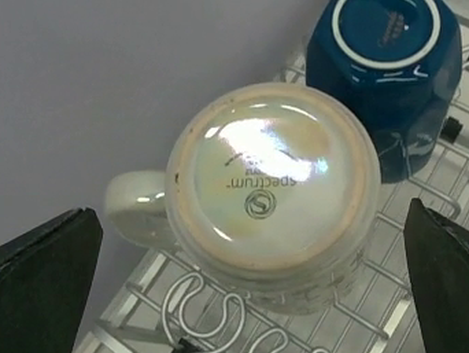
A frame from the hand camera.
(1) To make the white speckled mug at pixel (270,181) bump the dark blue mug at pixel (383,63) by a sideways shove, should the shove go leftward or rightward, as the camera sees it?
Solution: rightward
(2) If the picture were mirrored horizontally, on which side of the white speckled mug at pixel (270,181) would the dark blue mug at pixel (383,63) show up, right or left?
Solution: left
